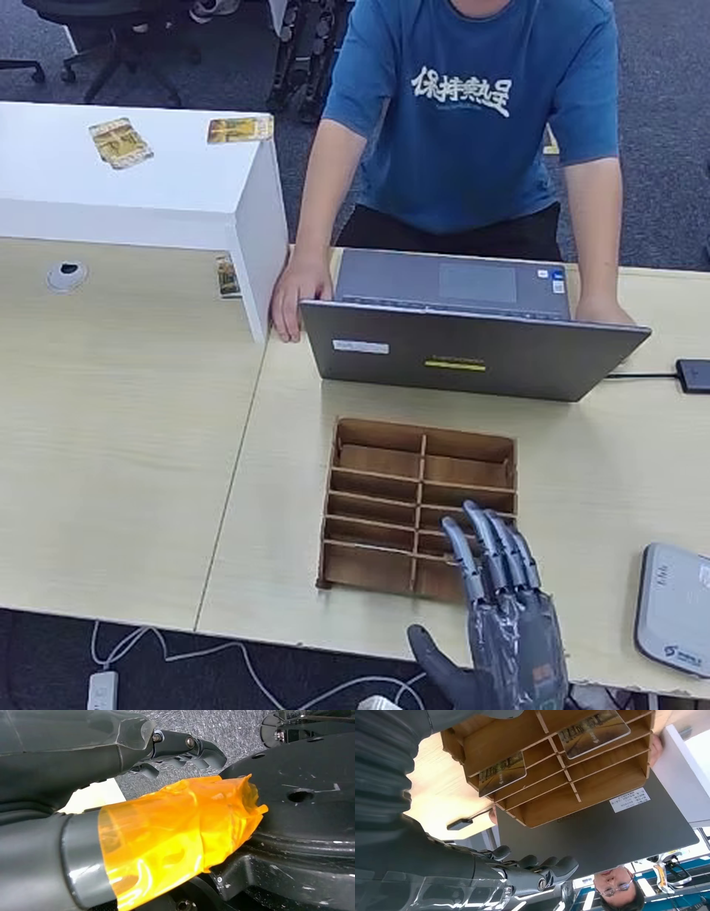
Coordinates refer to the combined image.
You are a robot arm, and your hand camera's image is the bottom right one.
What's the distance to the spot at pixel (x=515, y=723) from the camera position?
Approximately 8.0 inches

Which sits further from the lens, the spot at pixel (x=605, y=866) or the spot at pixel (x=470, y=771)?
The spot at pixel (x=605, y=866)

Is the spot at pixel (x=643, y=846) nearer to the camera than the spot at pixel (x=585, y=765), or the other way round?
The spot at pixel (x=585, y=765)

